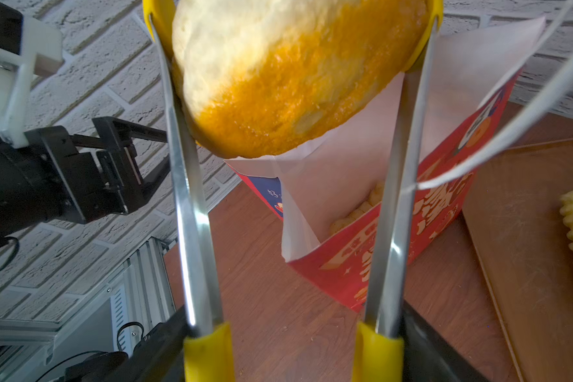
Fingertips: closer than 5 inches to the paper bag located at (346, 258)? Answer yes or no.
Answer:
yes
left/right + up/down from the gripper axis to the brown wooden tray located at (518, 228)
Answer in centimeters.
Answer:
Move the gripper 30.0 centimeters right and 9.6 centimeters down.
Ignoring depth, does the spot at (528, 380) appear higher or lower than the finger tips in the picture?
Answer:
The spot at (528, 380) is lower in the picture.
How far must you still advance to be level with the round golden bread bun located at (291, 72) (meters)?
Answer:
Roughly 0.016 meters ahead of the tips.
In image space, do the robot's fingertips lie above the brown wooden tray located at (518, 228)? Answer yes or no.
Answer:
No.
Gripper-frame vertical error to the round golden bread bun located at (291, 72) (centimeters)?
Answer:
Move 8.6 centimeters up.
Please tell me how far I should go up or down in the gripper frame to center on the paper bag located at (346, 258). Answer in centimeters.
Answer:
The gripper's vertical error to the paper bag located at (346, 258), expressed in its own frame, is 2.3 centimeters down.
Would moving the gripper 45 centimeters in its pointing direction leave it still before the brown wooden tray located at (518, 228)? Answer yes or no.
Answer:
no
